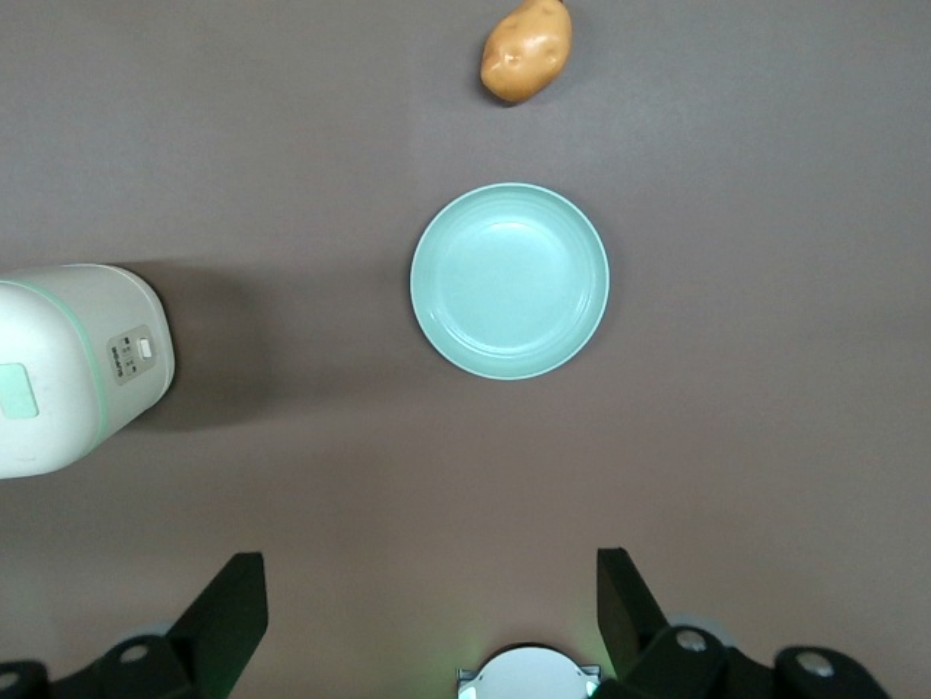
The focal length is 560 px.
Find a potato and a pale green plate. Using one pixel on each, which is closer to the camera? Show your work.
Potato: pixel (525, 51), depth ≈ 48.0 cm
Pale green plate: pixel (508, 280), depth ≈ 57.5 cm
Compare the depths: 48.0 < 57.5
Answer: potato
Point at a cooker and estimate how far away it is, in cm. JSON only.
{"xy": [73, 366], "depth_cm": 44.0}
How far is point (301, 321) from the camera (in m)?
0.599
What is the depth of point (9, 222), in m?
0.573
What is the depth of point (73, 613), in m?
0.707
